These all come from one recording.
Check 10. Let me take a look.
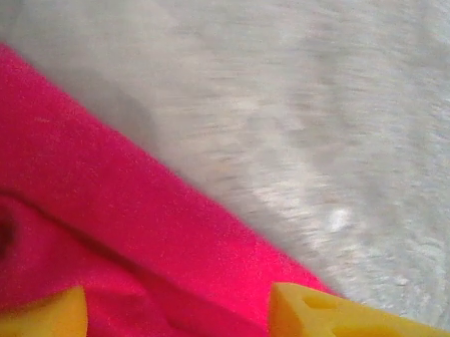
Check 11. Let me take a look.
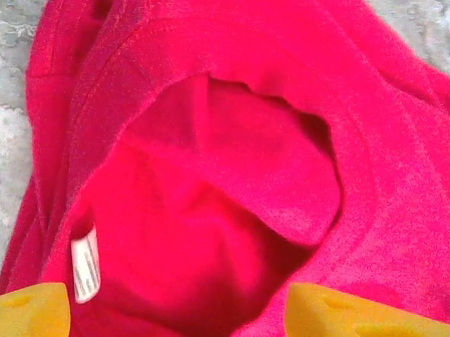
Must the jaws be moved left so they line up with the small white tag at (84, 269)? Yes
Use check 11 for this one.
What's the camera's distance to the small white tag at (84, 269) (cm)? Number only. 15.1
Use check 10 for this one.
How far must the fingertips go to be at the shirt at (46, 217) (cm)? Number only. 3.7
